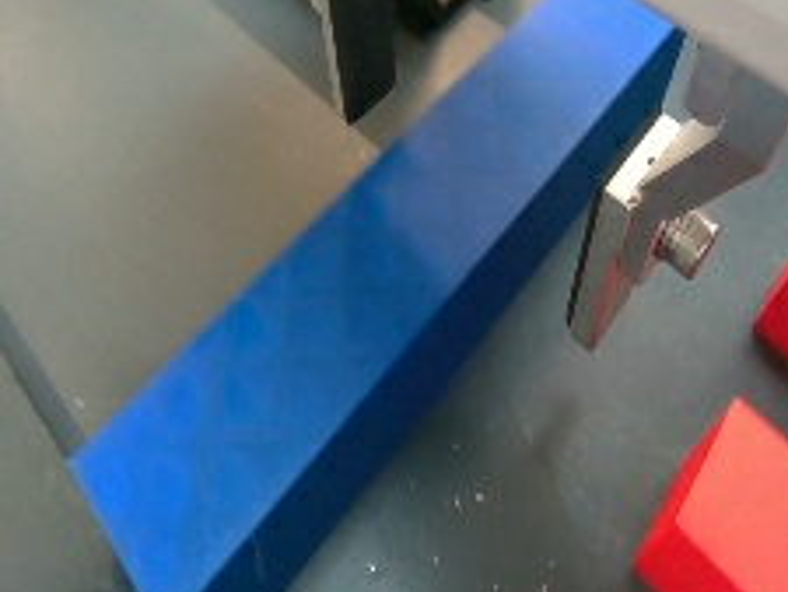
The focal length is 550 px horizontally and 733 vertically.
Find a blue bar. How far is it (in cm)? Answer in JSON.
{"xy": [218, 481], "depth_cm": 11.2}
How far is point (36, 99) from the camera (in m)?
0.209
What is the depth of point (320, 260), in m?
0.134
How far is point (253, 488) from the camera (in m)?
0.112
